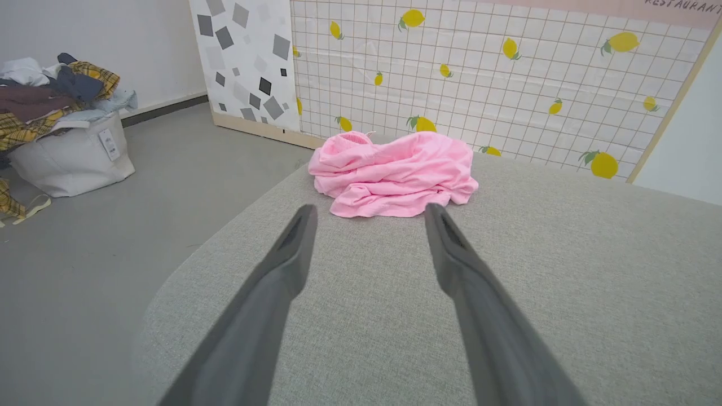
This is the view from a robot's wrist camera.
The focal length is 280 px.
range to the surface at 311,323 = 23.2 centimeters
depth diff the surface at 654,43 - the surface at 614,387 = 47.6 centimeters
range to the surface at 387,70 = 96.6 centimeters
the surface at 311,323 → the surface at 134,84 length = 175.2 centimeters
the surface at 134,84 depth value = 139.4 centimeters
the surface at 353,109 camera range = 109.0 centimeters
